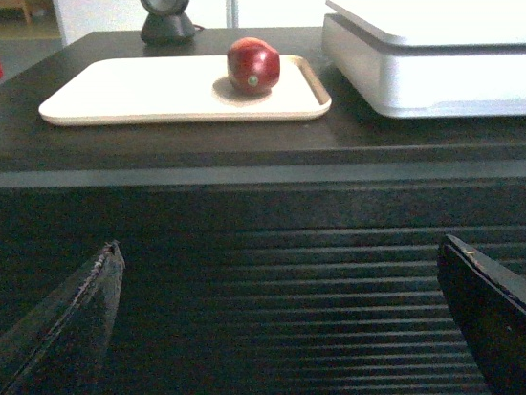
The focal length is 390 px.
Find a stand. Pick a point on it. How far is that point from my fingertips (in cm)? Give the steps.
Where the fingertips would meet: at (276, 260), depth ~ 10.0 cm
Stand: at (165, 3), depth ~ 67.6 cm
Forward = object depth - fingertip depth = 67.6 - 10.0 = 57.6 cm
Right of the fingertips ~ -14.3 cm
Down from the fingertips ~ -32.2 cm
Straight-line distance = sqrt(forward**2 + right**2 + down**2) = sqrt(57.6**2 + (-14.3)**2 + (-32.2)**2) = 67.5 cm
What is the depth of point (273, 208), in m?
0.347
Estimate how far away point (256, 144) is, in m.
0.337
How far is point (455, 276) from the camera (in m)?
0.091
